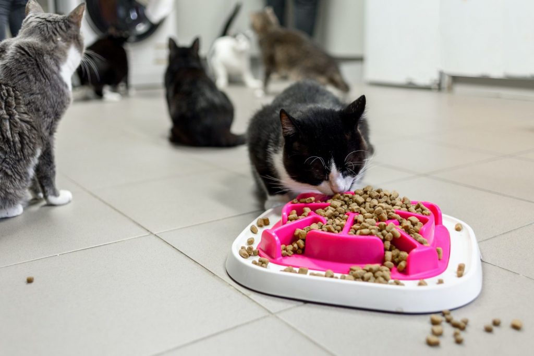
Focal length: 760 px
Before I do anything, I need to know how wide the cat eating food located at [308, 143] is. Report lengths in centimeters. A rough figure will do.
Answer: ~17 centimeters
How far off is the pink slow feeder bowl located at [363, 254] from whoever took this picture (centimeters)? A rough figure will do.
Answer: ~88 centimeters
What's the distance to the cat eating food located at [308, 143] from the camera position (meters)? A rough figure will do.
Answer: ~1.00 meters
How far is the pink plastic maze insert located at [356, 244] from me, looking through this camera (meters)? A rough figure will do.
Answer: ~0.88 meters
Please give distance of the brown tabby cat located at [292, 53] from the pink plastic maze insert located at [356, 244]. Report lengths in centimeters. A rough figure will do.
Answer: ~159 centimeters
